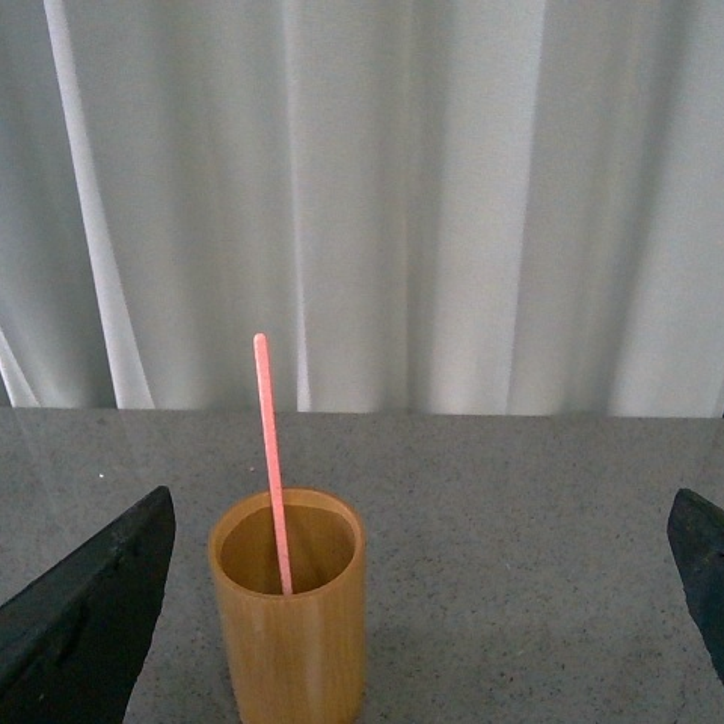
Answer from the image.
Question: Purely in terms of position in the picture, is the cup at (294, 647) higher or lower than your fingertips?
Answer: In the picture, the cup at (294, 647) appears lower than the fingertips.

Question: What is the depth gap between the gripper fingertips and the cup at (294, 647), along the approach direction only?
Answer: 110 millimetres or so.

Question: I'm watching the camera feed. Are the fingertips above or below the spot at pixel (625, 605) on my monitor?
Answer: The fingertips appear above the spot at pixel (625, 605) in the picture.

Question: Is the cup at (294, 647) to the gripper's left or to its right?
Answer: Left, that's it.

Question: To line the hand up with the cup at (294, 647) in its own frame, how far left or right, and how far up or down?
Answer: Shift 41 millimetres left and 196 millimetres down.

